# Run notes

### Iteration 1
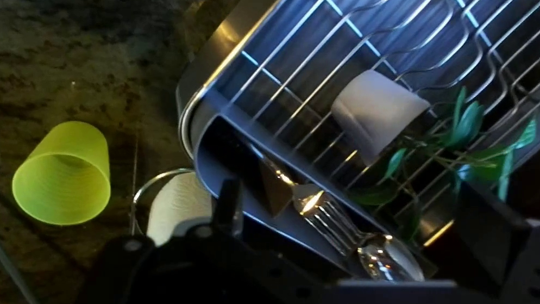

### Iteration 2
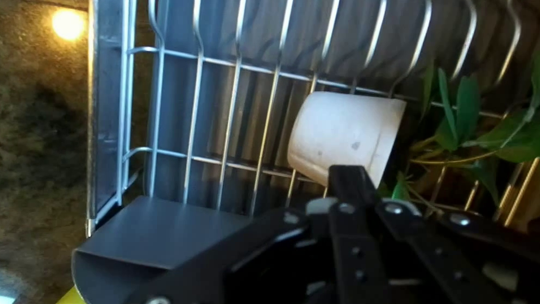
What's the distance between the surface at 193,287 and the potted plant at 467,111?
0.25 meters
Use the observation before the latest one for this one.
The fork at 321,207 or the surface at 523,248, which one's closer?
the surface at 523,248
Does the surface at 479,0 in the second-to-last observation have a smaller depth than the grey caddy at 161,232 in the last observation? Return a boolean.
false
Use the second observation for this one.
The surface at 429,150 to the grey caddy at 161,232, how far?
0.22 meters
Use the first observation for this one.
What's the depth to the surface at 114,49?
0.38 meters
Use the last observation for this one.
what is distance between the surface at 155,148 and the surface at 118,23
0.11 meters
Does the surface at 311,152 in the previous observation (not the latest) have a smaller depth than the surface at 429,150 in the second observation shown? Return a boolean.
false
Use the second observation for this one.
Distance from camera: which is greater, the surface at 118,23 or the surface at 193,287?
the surface at 118,23
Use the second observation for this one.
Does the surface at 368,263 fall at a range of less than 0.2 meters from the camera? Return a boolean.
true
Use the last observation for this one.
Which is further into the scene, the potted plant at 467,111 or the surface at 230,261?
the potted plant at 467,111
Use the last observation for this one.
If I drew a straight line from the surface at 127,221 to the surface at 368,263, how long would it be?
0.25 meters
